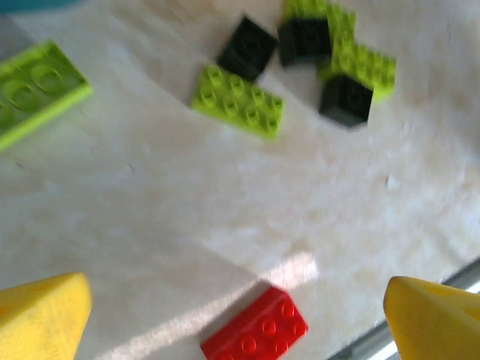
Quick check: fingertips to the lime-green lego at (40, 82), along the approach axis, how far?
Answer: About 3.8 inches along the axis.
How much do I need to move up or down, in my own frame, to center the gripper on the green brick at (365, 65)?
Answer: That's 2.1 inches up, gripper frame.
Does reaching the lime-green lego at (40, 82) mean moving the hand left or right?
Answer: Left, that's it.
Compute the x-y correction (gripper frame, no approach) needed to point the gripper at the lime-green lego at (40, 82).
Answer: Shift 4.2 inches left and 2.0 inches up.
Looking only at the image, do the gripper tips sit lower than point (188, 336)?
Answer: No.
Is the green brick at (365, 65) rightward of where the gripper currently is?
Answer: yes
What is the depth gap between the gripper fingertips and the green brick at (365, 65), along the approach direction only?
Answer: It's 7.0 inches.
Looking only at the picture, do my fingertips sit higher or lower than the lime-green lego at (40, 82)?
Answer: The fingertips are lower in the picture.
